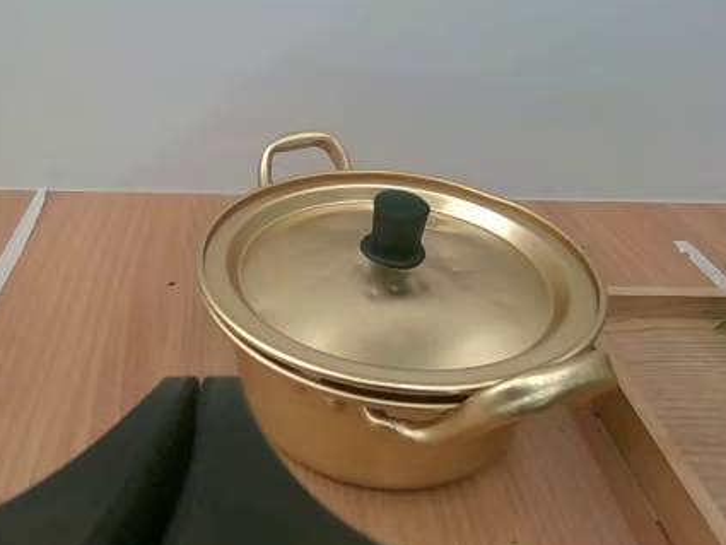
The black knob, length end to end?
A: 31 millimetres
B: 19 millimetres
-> A
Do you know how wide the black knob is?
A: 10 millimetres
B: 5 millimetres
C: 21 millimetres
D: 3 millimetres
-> C
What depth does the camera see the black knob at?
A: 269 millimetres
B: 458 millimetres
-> A
